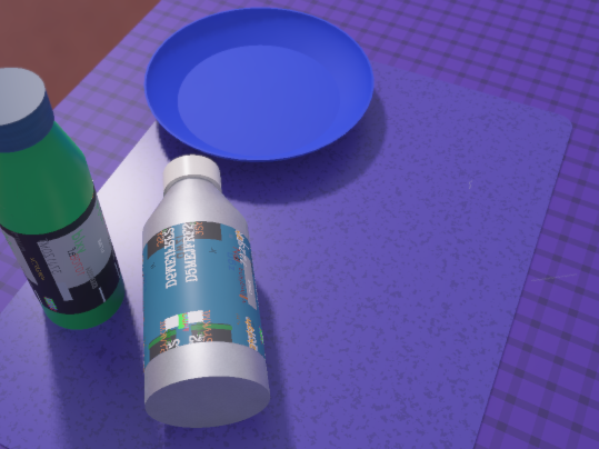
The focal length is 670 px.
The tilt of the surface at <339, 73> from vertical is 56°.
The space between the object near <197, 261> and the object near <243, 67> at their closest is 2 centimetres.
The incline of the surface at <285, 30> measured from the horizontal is 39°.
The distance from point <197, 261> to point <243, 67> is 20 centimetres.
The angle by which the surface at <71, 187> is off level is 73°.
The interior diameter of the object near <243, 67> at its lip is 14 centimetres.
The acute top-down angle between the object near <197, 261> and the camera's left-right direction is 81°.
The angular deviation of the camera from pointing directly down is 38°.
